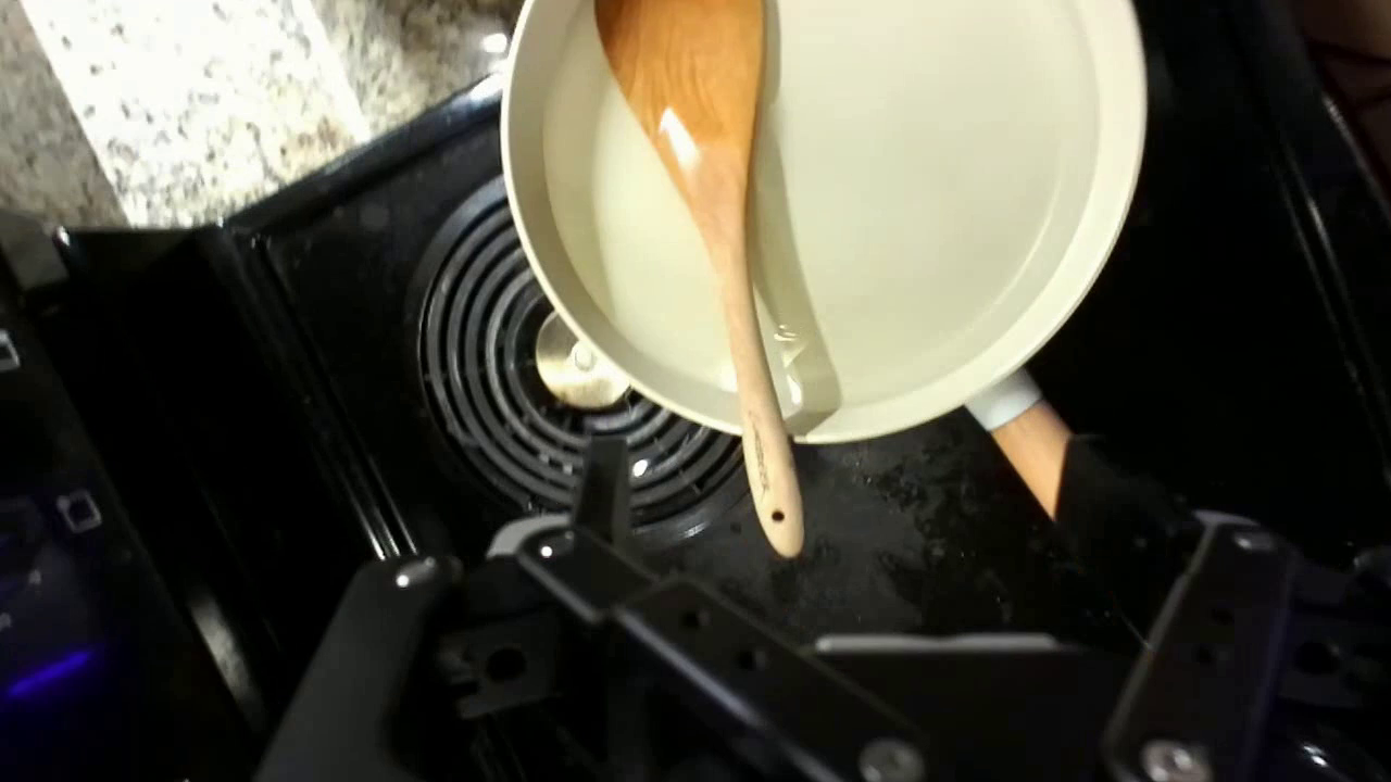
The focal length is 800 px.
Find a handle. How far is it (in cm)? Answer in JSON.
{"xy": [1012, 411], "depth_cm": 36.8}
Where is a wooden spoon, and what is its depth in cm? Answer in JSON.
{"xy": [683, 45], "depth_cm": 39.4}
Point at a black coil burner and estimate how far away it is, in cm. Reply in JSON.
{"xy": [518, 432], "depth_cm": 46.6}
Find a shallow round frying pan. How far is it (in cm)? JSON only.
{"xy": [949, 144], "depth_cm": 38.9}
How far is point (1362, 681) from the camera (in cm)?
11.1
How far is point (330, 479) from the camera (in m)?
0.490
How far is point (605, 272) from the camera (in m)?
0.420
